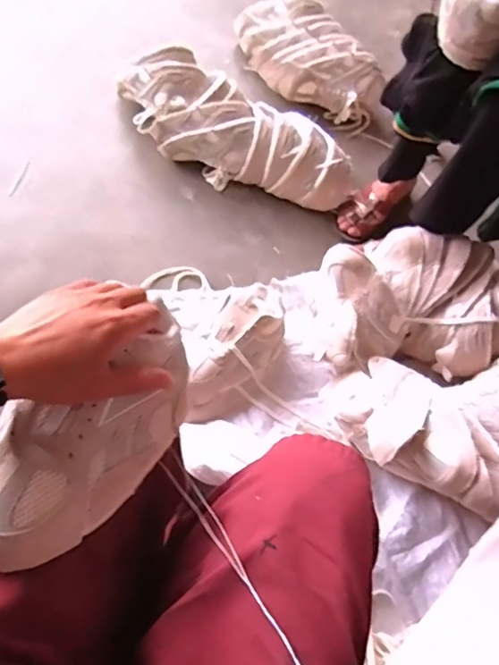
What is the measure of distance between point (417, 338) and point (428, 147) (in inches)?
14.34

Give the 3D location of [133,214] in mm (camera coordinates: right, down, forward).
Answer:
(-233, -237, 1068)

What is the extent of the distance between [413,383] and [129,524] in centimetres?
54.5

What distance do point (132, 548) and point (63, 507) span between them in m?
0.066

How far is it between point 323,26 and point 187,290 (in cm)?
67.0

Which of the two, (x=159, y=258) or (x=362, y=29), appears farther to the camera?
(x=362, y=29)

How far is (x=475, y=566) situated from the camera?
0.343 metres

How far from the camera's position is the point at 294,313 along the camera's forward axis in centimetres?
102.3

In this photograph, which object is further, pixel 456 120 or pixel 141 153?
pixel 141 153

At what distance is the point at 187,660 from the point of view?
0.372m

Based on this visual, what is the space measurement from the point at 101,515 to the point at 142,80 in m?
0.932

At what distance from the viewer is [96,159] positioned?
3.719ft

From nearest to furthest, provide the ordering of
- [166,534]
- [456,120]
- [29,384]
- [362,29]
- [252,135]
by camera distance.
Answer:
1. [29,384]
2. [166,534]
3. [456,120]
4. [252,135]
5. [362,29]

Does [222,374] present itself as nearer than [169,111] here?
Yes

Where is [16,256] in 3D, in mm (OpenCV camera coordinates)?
(-451, -148, 1025)

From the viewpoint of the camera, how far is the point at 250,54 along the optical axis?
1266 millimetres

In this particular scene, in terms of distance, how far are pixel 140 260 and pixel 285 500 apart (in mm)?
736

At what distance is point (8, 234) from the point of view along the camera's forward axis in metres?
1.045

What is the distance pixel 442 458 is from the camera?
2.456 ft

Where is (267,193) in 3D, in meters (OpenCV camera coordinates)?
(0.039, -0.293, 1.116)

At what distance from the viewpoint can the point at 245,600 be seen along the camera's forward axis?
37.6 centimetres

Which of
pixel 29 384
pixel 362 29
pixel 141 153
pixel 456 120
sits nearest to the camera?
pixel 29 384

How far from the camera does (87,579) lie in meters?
0.393
